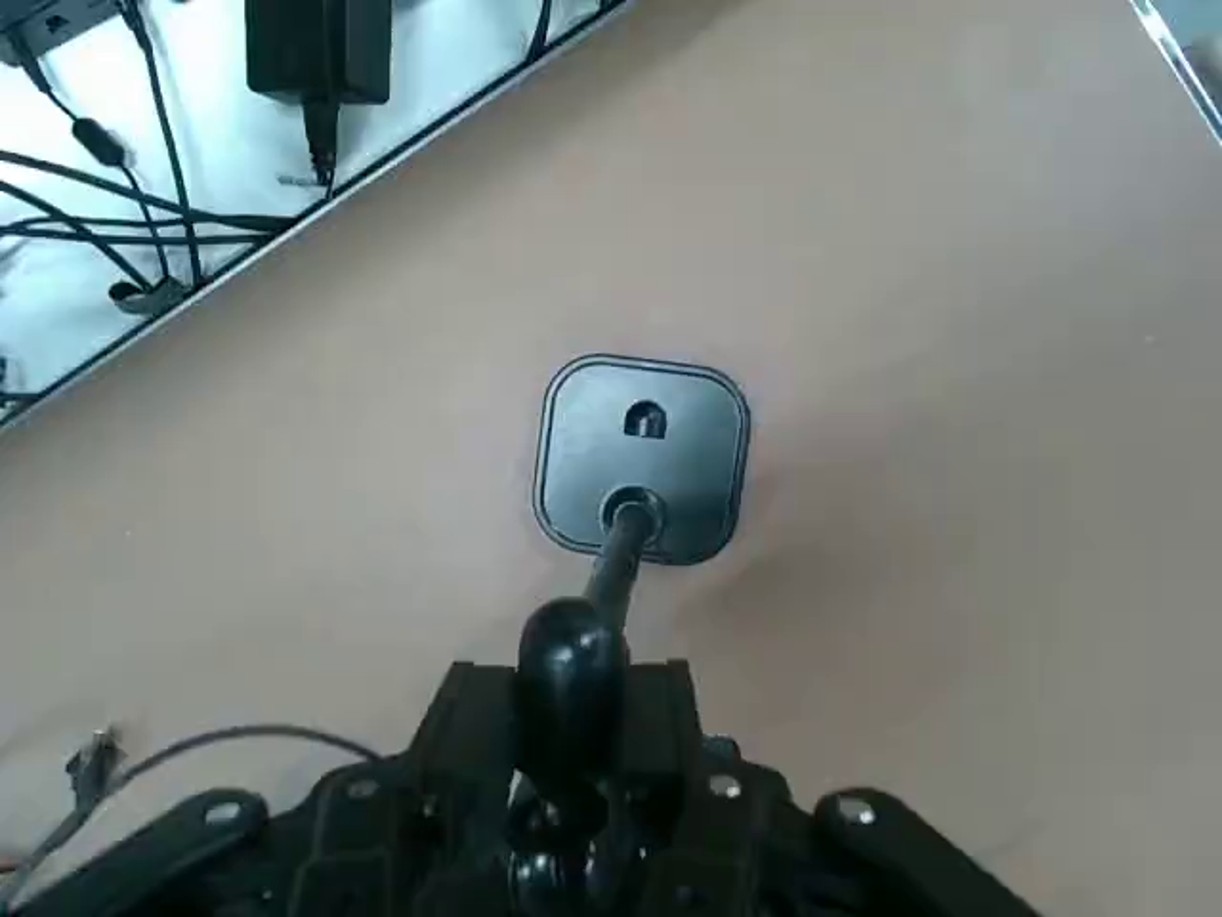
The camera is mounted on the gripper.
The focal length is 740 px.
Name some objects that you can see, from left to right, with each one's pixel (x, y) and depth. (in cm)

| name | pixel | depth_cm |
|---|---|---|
| black cable | [67, 828] | 48.7 |
| black cable | [321, 119] | 44.3 |
| black power adapter | [325, 56] | 41.6 |

